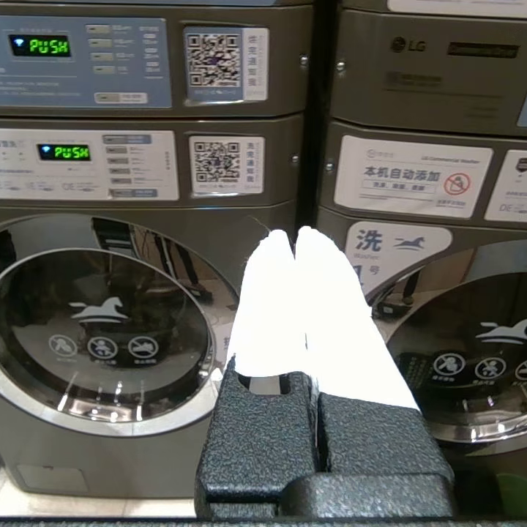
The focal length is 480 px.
With the gripper opened to 0.07 metres, will the QR sticker located at (225, 156) fit between the fingers? Return a boolean. Answer: false
What's the camera's distance to the QR sticker located at (225, 156) in metres? Just the number. Answer: 0.657
